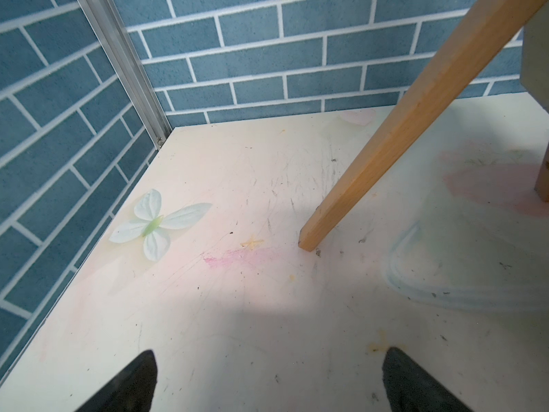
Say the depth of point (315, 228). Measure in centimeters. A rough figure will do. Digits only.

19

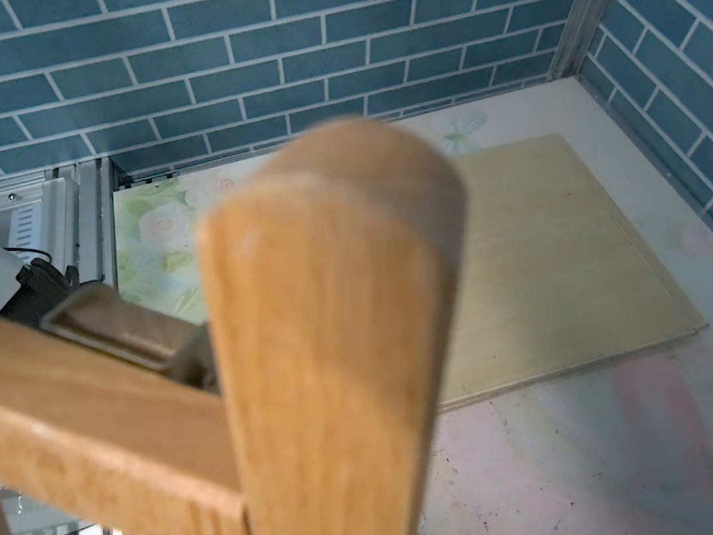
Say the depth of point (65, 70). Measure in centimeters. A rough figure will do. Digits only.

54

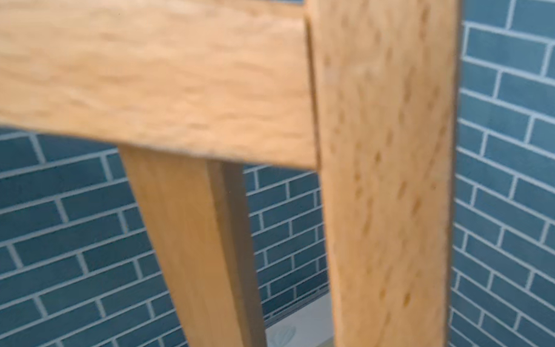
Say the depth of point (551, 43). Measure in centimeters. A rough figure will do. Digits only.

47

